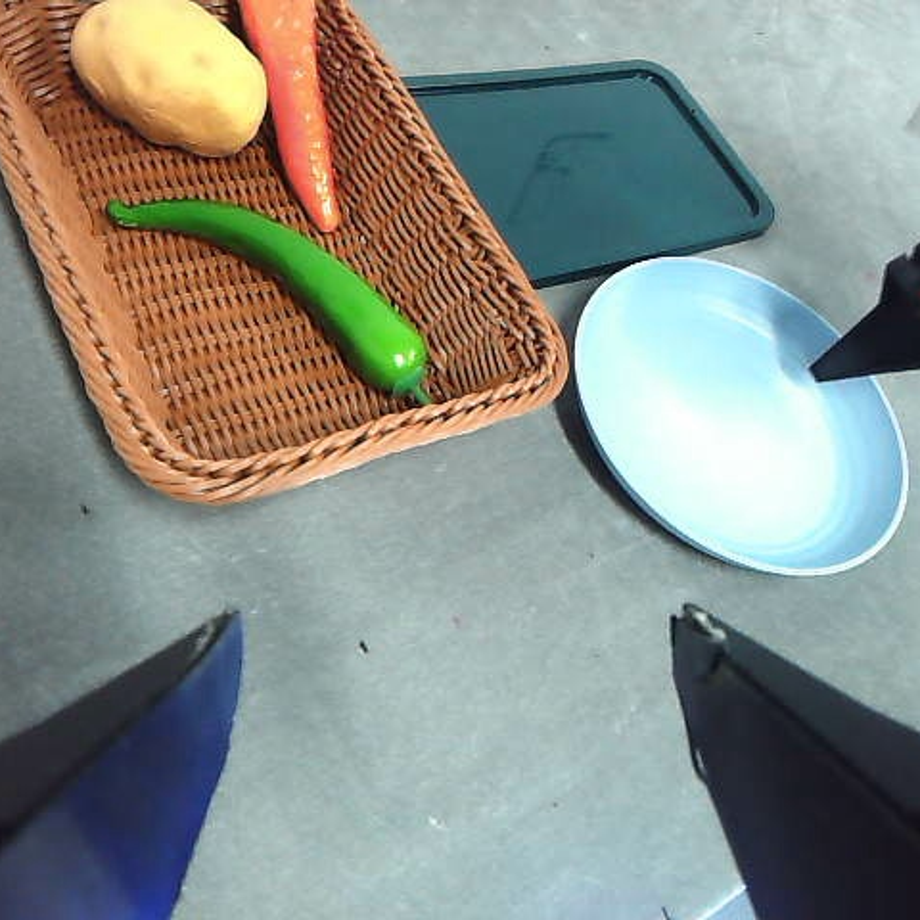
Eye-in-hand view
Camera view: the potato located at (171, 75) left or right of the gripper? Left.
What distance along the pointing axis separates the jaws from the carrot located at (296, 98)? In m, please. ~0.353 m.
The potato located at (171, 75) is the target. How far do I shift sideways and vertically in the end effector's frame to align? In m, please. Left: 0.129 m, up: 0.095 m.
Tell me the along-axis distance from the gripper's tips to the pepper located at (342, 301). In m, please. ~0.277 m.
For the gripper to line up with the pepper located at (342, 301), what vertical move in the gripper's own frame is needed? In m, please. Up: 0.003 m.
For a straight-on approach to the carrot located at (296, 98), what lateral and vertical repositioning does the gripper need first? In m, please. Left: 0.081 m, up: 0.088 m.
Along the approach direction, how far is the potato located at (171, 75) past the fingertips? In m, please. ~0.318 m.
